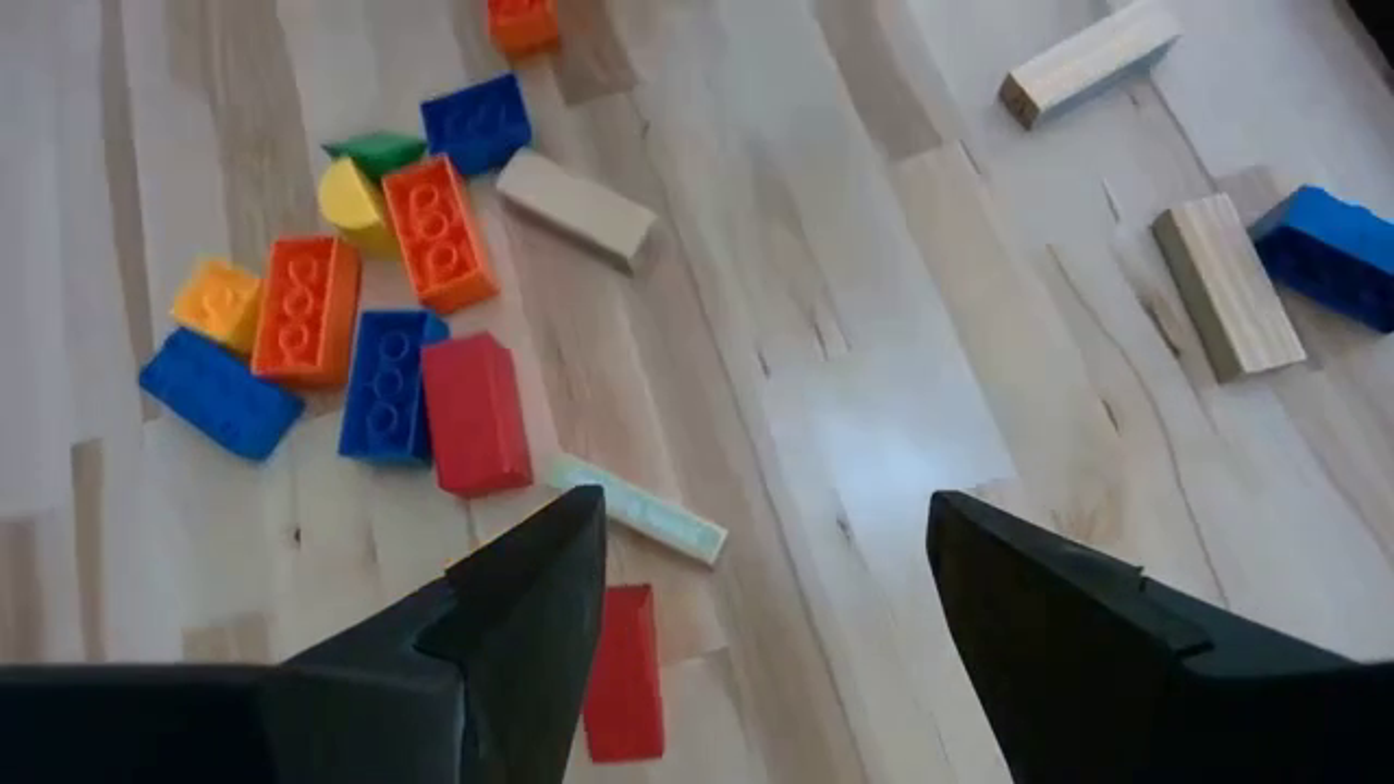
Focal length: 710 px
**Question:** Is it wrong to say the blue block at (245, 412) isn't to the right of the red block at (467, 366)?
**Answer:** No.

**Question:** Would cropping away the right half of this picture keep the blue block at (245, 412) in view?
**Answer:** Yes.

**Question:** If the two vertical halves of the frame changed places, would the yellow block at (214, 308) be found to the right of the centre line?
**Answer:** Yes.

